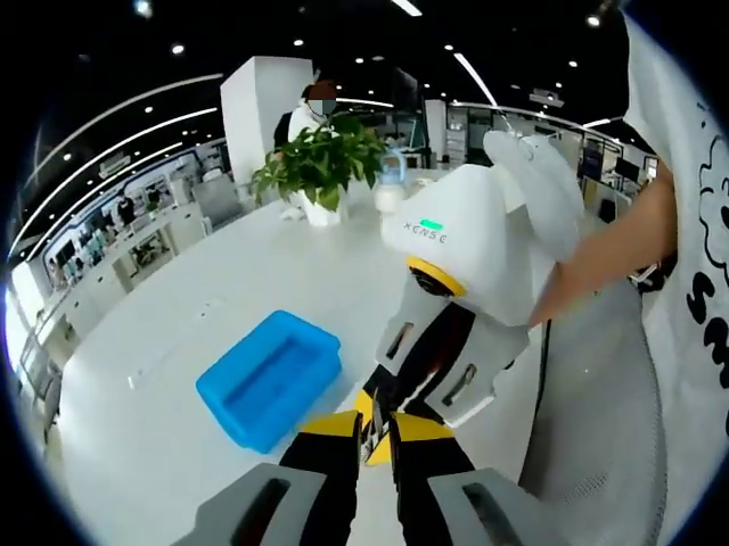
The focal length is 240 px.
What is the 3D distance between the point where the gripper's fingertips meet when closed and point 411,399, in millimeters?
23

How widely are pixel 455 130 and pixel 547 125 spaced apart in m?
2.269

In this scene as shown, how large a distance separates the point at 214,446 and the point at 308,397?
0.151 metres

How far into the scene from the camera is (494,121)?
3930 millimetres

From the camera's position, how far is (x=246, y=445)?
0.578 ft

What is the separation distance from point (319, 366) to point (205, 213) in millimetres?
2294

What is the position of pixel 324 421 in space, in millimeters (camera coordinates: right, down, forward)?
(-22, 54, 90)

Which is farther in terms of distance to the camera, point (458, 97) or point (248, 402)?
point (458, 97)

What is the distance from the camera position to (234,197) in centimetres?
191.7

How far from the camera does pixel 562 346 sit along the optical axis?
0.288 metres

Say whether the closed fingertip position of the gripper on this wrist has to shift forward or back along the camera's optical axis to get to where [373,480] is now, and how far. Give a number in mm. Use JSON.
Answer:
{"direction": "forward", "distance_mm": 73}

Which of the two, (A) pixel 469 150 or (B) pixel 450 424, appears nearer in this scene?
(B) pixel 450 424

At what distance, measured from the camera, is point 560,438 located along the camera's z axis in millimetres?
187

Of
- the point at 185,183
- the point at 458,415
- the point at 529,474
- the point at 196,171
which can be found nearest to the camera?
the point at 458,415

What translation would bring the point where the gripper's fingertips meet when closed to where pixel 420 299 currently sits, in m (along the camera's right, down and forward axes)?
(0.024, -0.055, 0.033)

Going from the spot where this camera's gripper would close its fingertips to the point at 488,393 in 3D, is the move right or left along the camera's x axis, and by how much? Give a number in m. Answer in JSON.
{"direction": "right", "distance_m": 0.054}

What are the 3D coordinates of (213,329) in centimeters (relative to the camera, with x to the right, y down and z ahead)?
(-31.0, 6.6, 37.6)

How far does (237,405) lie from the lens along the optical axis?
255 mm

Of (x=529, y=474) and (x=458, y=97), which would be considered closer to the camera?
(x=529, y=474)

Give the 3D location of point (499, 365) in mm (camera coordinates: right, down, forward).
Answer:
(62, 36, 108)

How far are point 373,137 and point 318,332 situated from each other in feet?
1.869

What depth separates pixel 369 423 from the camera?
141 mm

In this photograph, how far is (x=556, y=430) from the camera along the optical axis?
0.197 meters

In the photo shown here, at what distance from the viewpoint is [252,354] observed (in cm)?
29.5

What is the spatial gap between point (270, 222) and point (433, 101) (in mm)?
5500

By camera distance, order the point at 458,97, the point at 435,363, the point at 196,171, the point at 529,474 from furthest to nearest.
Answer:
the point at 458,97, the point at 196,171, the point at 529,474, the point at 435,363

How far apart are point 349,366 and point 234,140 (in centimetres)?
335.7
